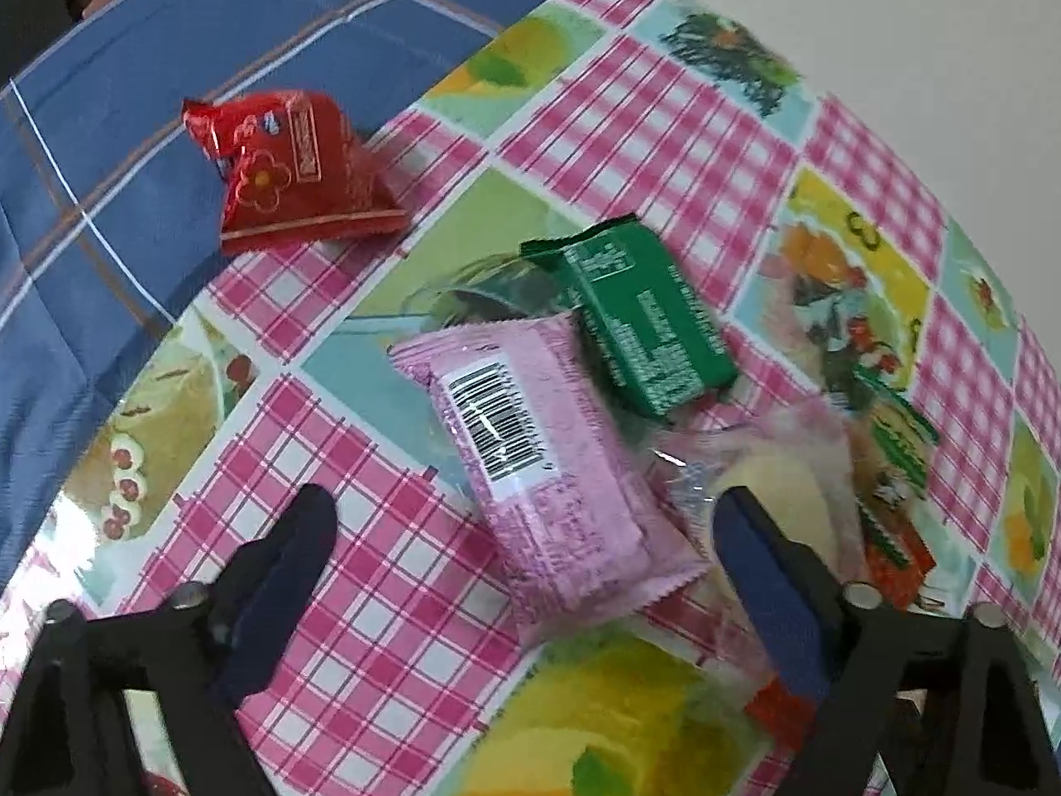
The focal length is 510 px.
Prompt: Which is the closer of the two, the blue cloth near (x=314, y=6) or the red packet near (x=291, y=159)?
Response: It looks like the red packet is nearer.

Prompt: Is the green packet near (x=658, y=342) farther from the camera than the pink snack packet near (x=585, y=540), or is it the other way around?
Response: The green packet is the more distant one.

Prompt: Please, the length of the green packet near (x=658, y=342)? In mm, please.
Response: I'd say 70 mm.

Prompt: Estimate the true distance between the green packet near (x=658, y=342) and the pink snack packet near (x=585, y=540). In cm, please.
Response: About 7.2 cm apart.

